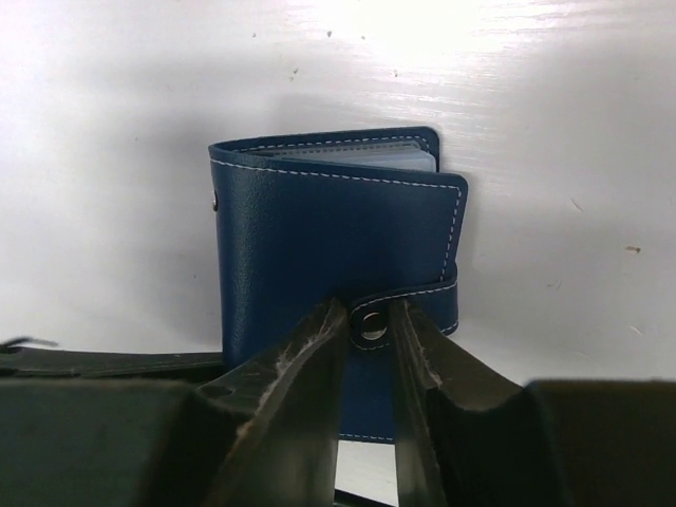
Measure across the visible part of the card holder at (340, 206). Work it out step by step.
Actual size ~ 10.9 cm
Edge pixels: (335, 132), (357, 439)
Size in the image = sqrt((357 - 335)**2 + (439 - 132)**2) = 308 px
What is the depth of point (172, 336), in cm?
22.6
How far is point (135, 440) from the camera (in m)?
0.031
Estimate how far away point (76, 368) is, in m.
0.130
